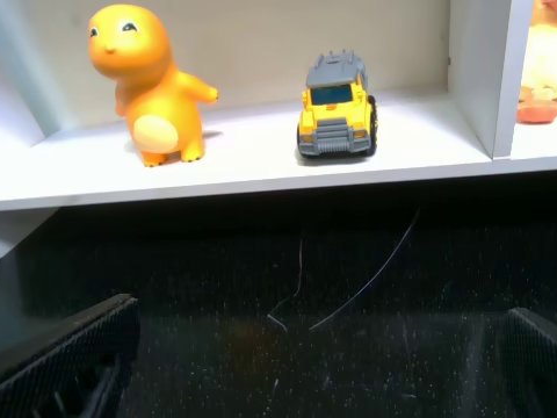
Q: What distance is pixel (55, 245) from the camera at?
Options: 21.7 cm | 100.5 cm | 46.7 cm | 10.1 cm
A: 46.7 cm
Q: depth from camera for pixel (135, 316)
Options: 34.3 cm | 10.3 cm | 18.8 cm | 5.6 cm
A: 10.3 cm
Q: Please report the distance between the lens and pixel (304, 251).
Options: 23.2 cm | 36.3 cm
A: 36.3 cm
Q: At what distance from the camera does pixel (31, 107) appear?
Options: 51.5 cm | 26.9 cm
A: 51.5 cm
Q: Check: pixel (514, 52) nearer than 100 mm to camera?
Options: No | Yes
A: No
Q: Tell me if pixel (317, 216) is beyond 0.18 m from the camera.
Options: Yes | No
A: Yes
